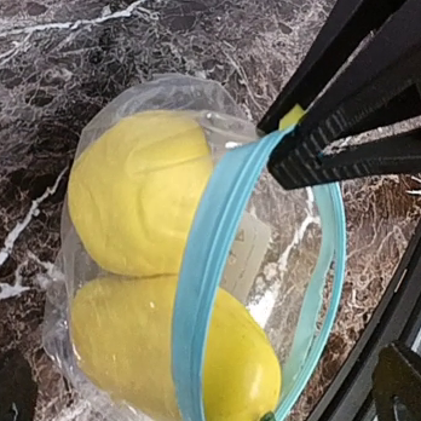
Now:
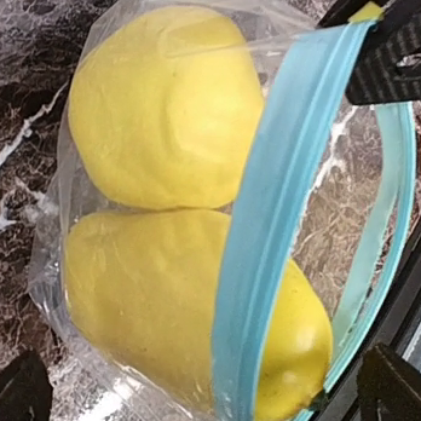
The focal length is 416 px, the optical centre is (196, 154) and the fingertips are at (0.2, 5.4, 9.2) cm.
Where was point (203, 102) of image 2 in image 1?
[169, 195]
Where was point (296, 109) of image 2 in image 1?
[218, 206]
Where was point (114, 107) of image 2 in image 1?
[101, 200]
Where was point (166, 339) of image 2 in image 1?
[149, 376]
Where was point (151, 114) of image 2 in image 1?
[130, 205]
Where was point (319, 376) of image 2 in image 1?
[268, 402]
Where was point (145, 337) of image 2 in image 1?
[133, 376]
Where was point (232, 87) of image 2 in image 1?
[192, 181]
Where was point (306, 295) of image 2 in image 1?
[258, 340]
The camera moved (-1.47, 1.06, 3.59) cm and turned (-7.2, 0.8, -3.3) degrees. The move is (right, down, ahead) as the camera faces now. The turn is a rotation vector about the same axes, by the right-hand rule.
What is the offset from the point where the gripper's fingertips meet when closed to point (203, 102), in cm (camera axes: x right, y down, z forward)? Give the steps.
Same point in image 1: (169, 195)
Lens distortion: small
Without the rotation = (169, 195) rotated by (7.2, -0.8, 3.3) degrees = (162, 141)
Parallax in x = 162 - 203 = -41 px
Pixels from centre = 162 - 196 = -34 px
Depth = (focal length * move right - pixels from centre * move ahead) / parallax = (416 * (-1.47) - (-34) * 3.59) / (-41) = (-611.52 - (-122.06)) / (-41) = -489.46 / (-41) = 11.9 cm
Right of the camera = (x - centre x) * depth / focal length = (203 - 196) * 11.9 / 416 = 0.2 cm
Down from the camera = (y - centre y) * depth / focal length = (102 - 154) * 11.9 / 416 = -1.5 cm
From the fingertips = (right, down, depth) - fingertips = (0.2, -1.5, 11.9) - (0.2, 5.4, 9.2) = (0.0, -6.9, 2.7) cm
Between the fingers? no
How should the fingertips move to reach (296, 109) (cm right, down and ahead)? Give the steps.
Same point in image 1: (218, 206)
Lens distortion: small
Without the rotation = (218, 206) rotated by (7.2, -0.8, 3.3) degrees = (211, 154)
Parallax in x = 211 - 296 = -85 px
Pixels from centre = 211 - 196 = 15 px
Depth = (focal length * move right - pixels from centre * move ahead) / parallax = (416 * (-1.47) - 15 * 3.59) / (-85) = (-611.52 - 53.85) / (-85) = -665.37 / (-85) = 7.8 cm
Right of the camera = (x - centre x) * depth / focal length = (296 - 196) * 7.8 / 416 = 1.9 cm
Down from the camera = (y - centre y) * depth / focal length = (109 - 154) * 7.8 / 416 = -0.8 cm
From the fingertips = (right, down, depth) - fingertips = (1.9, -0.8, 7.8) - (0.2, 5.4, 9.2) = (1.7, -6.2, -1.4) cm
Between the fingers? no
